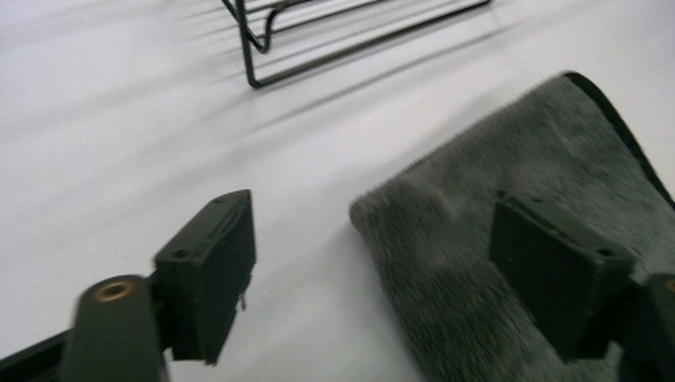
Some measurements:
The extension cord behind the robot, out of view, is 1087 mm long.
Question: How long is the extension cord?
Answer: The extension cord is 1087 mm long.

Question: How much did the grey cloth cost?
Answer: The photo can't tell me what the cloth cost.

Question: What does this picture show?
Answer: Two black gripper fingers are over a white surface with a fuzzy grey cloth on it and part of a black wire rack at the top.

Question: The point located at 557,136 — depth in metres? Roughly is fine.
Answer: 0.17

